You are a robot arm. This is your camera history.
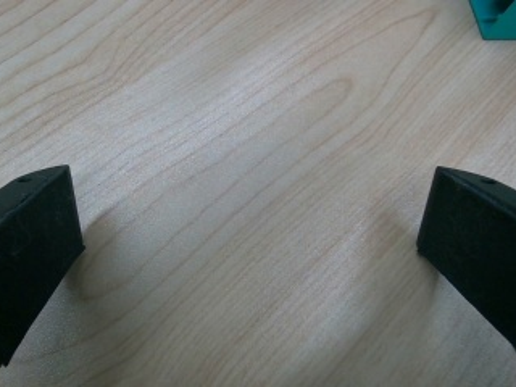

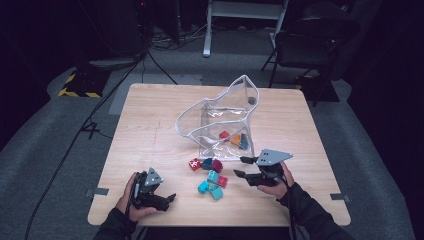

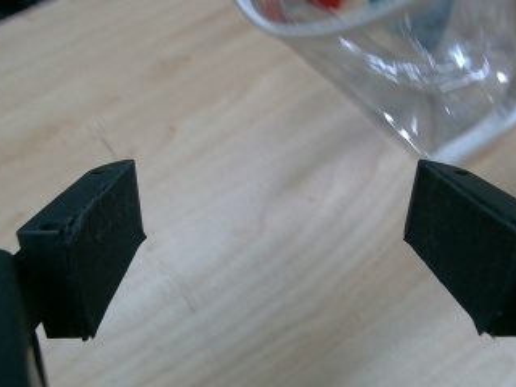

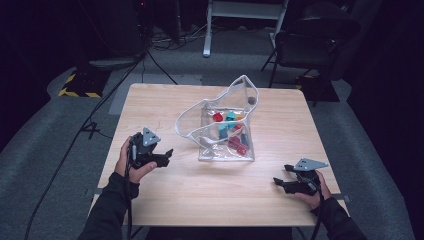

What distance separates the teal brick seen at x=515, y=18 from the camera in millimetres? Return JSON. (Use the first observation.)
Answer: {"result_mm": 123}
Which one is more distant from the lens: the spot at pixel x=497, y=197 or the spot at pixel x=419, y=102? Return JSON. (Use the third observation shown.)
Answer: {"result": "spot at pixel x=419, y=102"}
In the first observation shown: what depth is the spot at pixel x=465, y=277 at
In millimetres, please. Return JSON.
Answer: {"result_mm": 77}
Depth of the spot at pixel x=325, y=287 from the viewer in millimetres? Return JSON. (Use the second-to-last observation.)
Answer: {"result_mm": 188}
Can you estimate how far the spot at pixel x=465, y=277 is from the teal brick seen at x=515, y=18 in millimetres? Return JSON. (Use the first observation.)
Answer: {"result_mm": 98}
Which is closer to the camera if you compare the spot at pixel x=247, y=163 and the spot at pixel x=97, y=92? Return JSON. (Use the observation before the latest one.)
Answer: {"result": "spot at pixel x=247, y=163"}
